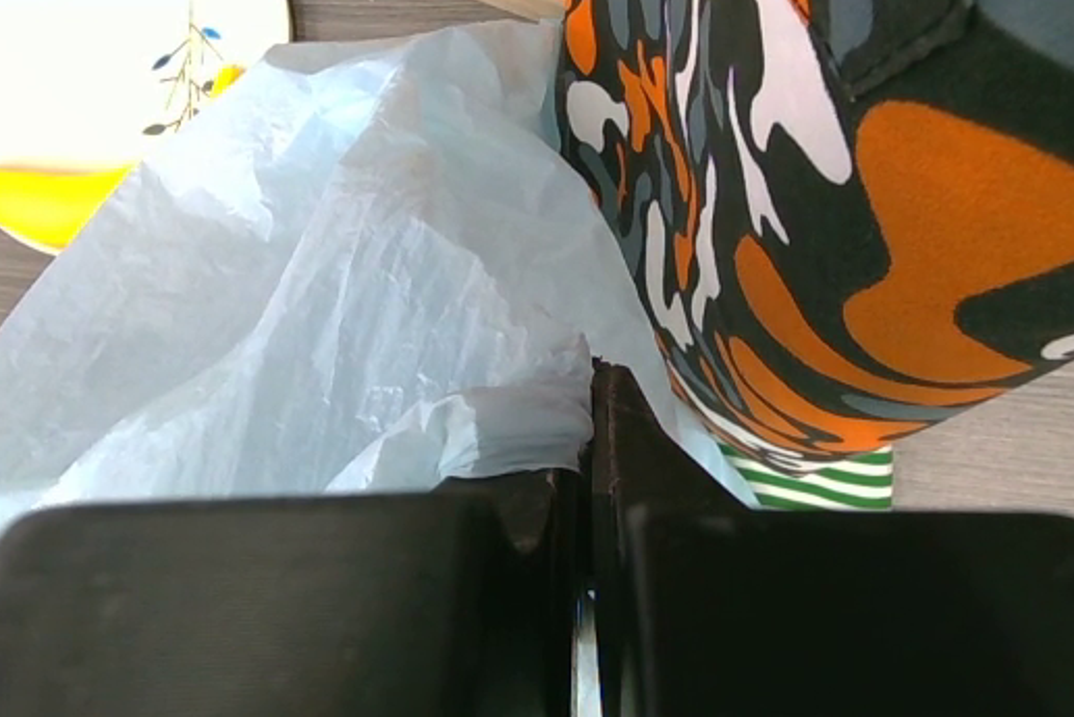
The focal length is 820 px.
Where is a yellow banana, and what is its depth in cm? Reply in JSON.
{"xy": [38, 206], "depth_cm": 39.5}
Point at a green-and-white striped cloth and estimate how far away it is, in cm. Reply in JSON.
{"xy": [861, 483], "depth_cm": 34.2}
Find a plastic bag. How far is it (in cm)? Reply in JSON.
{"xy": [358, 285], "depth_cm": 17.8}
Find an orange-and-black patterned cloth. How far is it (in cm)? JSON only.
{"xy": [917, 75], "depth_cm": 6.6}
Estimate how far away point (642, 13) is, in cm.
24.8
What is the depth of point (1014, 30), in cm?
5.4
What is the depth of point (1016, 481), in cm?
34.3
